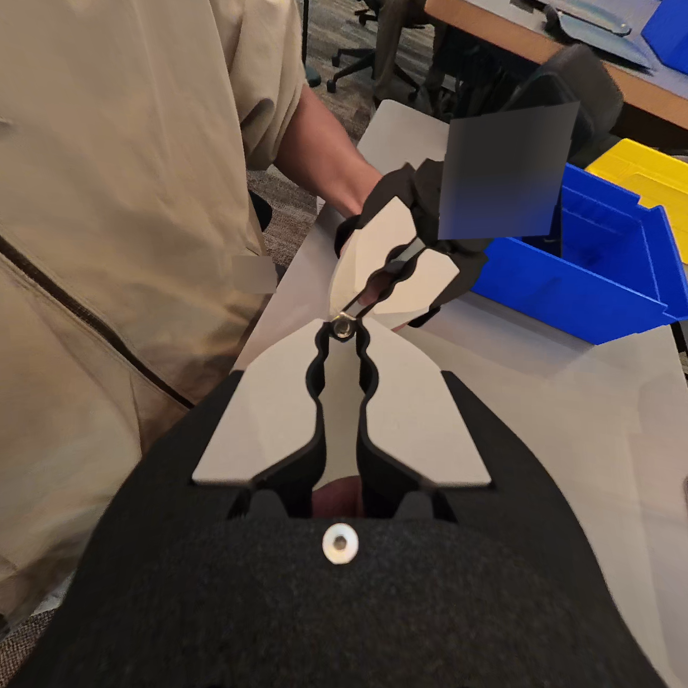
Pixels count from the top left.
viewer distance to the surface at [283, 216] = 139.0 cm.
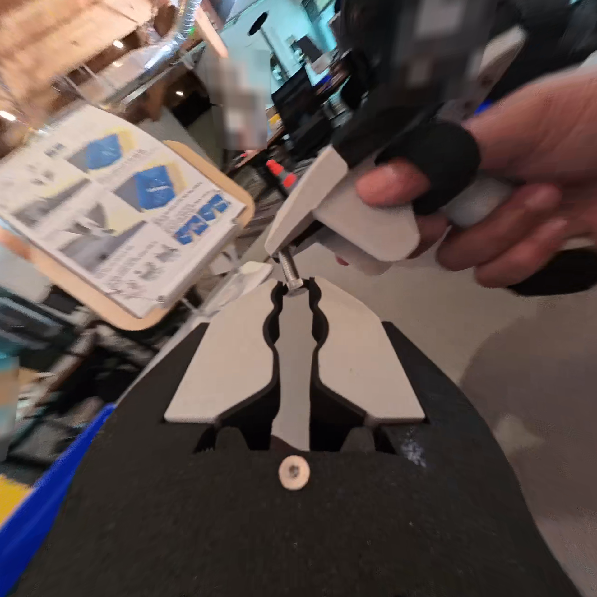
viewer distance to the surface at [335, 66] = 335.7 cm.
